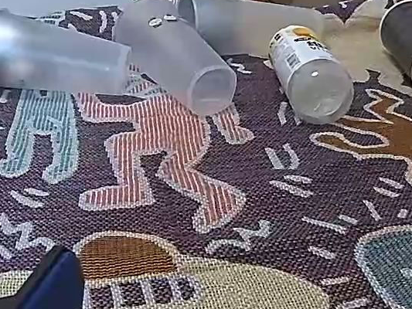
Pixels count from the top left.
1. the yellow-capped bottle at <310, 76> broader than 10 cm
No
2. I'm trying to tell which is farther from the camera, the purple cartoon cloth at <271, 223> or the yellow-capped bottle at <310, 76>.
That's the yellow-capped bottle.
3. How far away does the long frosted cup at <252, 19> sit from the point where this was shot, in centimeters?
59.1 cm.
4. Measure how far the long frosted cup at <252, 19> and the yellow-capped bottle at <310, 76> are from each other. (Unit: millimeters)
Estimated: 179 mm.
